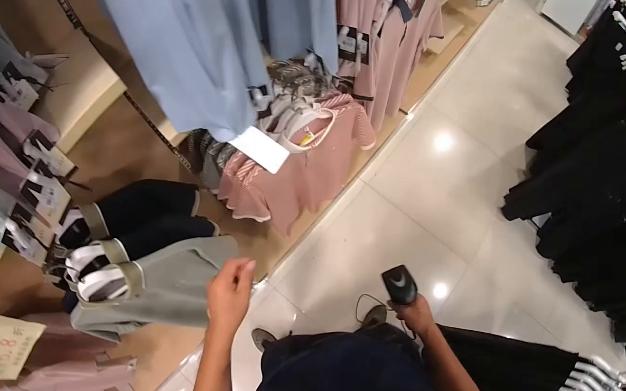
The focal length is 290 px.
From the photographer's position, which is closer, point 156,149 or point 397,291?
point 397,291

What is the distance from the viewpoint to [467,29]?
2123 mm

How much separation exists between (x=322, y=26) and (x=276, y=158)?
22.4 cm

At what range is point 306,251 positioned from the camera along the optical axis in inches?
61.38

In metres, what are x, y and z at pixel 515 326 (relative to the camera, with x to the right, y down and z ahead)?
(1.253, 0.844, 1.354)

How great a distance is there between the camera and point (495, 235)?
1578 millimetres

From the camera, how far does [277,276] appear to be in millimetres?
1509

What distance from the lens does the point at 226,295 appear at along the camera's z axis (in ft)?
1.415

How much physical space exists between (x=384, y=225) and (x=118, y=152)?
4.565ft

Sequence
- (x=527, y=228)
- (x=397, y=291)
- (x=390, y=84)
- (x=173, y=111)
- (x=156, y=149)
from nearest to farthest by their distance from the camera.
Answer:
(x=173, y=111), (x=397, y=291), (x=156, y=149), (x=390, y=84), (x=527, y=228)

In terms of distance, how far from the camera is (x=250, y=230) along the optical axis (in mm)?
1519

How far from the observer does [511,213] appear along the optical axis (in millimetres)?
1625

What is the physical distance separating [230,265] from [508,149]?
2.121 m

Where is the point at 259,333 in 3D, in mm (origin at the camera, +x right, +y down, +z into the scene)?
(-290, 745, 1420)

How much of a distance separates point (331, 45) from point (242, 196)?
0.532 meters

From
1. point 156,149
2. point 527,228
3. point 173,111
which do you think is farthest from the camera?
point 527,228

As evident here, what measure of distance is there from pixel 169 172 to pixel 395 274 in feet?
2.596

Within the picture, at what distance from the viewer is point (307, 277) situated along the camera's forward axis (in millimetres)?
1521

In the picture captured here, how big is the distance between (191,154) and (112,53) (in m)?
0.463

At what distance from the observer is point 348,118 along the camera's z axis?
88.6cm

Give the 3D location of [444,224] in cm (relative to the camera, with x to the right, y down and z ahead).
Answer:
(79.5, 18.7, 163.6)
